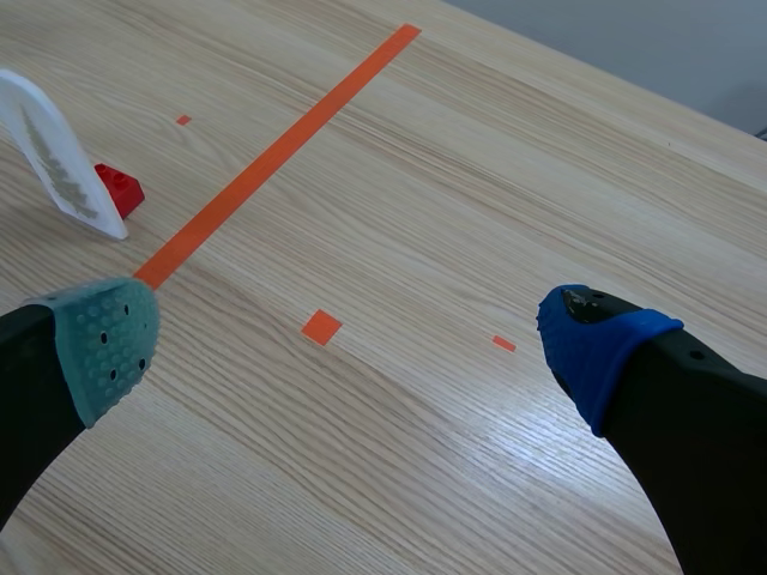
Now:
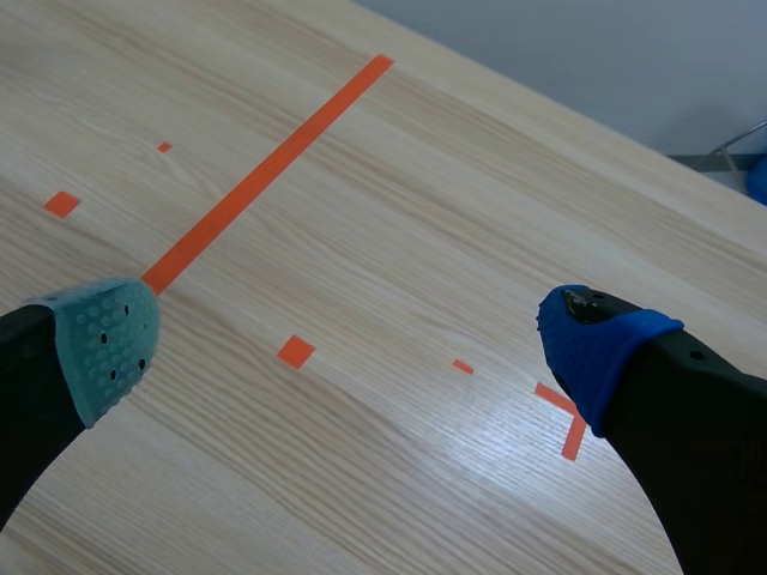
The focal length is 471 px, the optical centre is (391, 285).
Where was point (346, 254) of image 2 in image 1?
[375, 226]
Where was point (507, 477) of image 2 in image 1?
[557, 463]
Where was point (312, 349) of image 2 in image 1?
[339, 324]
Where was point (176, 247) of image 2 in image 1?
[196, 220]
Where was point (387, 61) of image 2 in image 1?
[414, 31]
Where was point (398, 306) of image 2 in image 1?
[431, 279]
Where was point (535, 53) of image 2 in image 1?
[564, 37]
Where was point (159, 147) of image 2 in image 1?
[179, 121]
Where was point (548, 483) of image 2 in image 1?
[603, 470]
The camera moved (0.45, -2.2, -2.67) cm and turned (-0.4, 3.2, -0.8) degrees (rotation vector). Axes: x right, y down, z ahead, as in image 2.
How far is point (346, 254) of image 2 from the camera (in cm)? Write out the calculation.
Same point in image 1: (375, 226)
Lens distortion: small
With the camera's turn undone = (375, 226) rotated by (0.4, -3.2, 0.8) degrees = (349, 222)
Parallax in y = 222 - 254 = -32 px
Pixels from centre = 222 - 285 = -63 px
Depth = (focal length * move down - pixels from centre * move ahead) / parallax = (471 * (-2.2) - (-63) * (-2.67)) / (-32) = (-1036.2 - 168.21) / (-32) = -1204.41 / (-32) = 37.6 cm
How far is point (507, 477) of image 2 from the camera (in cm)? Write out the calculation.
Same point in image 1: (557, 463)
Lens distortion: small
With the camera's turn undone = (557, 463) rotated by (0.4, -3.2, 0.8) degrees = (525, 458)
Parallax in y = 458 - 477 = -19 px
Pixels from centre = 458 - 285 = 173 px
Depth = (focal length * move down - pixels from centre * move ahead) / parallax = (471 * (-2.2) - 173 * (-2.67)) / (-19) = (-1036.2 - (-461.91)) / (-19) = -574.29 / (-19) = 30.2 cm
